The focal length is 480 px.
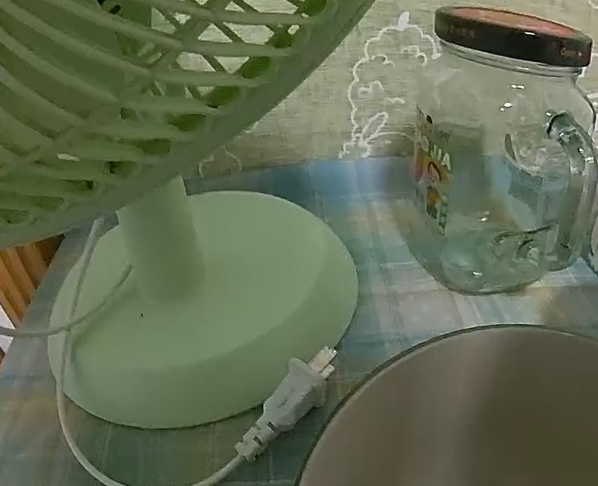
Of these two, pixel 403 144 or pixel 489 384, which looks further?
pixel 403 144

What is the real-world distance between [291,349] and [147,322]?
0.070m

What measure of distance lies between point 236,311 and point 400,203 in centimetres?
14.9

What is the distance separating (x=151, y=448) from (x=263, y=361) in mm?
61

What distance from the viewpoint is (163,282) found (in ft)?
0.723

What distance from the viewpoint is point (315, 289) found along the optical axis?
22.8cm

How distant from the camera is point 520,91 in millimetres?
175

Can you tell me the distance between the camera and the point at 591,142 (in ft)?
0.595

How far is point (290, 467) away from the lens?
16.7 centimetres

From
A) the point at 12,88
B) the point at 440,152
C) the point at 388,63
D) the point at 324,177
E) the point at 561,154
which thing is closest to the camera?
the point at 12,88

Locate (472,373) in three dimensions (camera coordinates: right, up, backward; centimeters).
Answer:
(4.8, -3.4, -12.1)

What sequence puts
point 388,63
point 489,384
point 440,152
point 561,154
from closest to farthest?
point 489,384
point 561,154
point 440,152
point 388,63

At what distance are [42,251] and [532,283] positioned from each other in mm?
340

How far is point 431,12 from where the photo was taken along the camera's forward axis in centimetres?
28.3

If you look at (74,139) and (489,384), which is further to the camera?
(489,384)

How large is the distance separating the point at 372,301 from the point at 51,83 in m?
0.192

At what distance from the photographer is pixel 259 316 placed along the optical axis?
0.211m

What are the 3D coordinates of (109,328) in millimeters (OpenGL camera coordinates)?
(-91, -37, -214)

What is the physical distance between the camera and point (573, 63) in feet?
0.545

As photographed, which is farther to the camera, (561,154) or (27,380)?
(27,380)

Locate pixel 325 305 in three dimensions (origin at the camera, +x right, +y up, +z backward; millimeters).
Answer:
(13, -30, -223)

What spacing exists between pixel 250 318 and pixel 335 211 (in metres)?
0.119

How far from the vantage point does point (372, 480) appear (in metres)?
0.105
